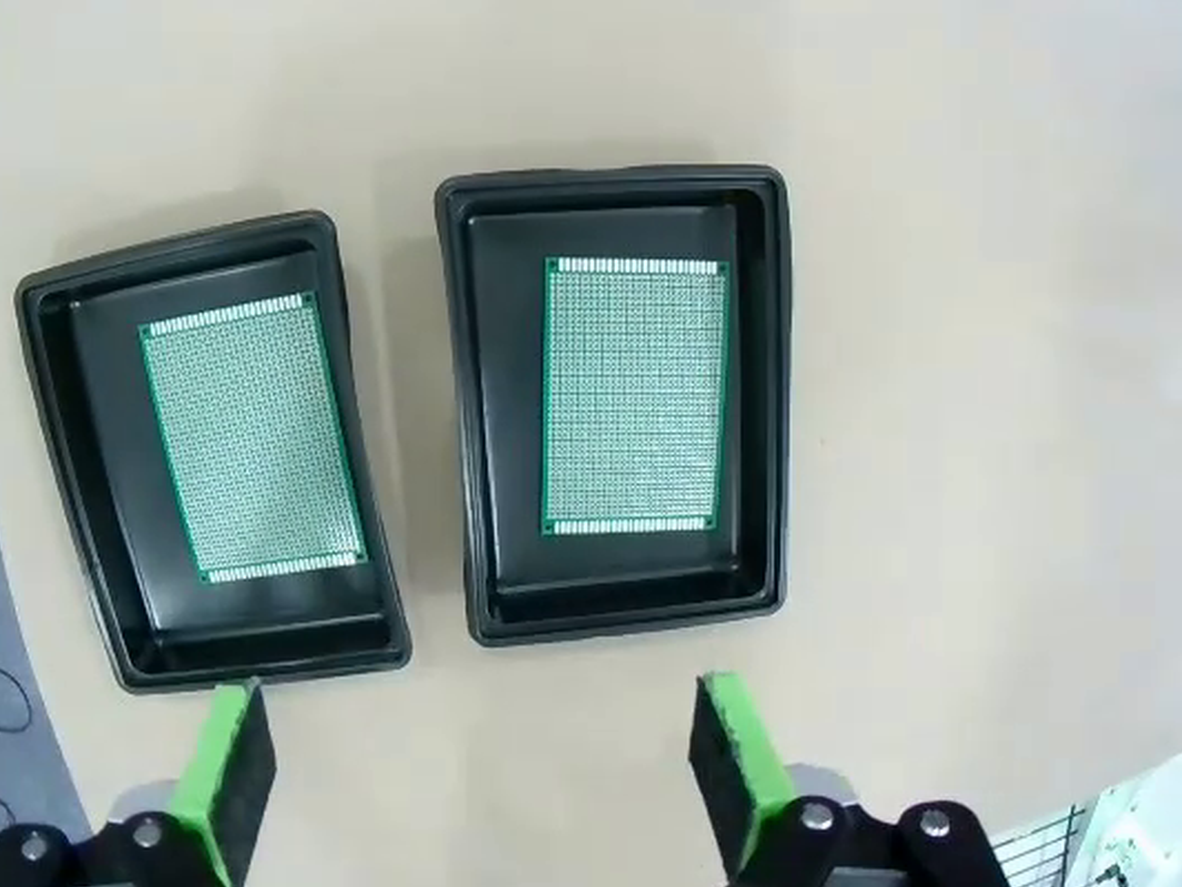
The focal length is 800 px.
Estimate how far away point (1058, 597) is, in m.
0.38
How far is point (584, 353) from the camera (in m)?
0.33
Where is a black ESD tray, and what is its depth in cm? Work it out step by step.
Position in the image: (537, 584)
Opposite edges: (460, 412), (785, 386)
Size in the image = √((785 − 460)² + (412 − 386)²) = 326 px
Real size ≈ 13.3 cm
Distance = focal length × real size ÷ size in the image = 800 × 13.3 ÷ 326 = 32.6 cm
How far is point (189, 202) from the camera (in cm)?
31.0
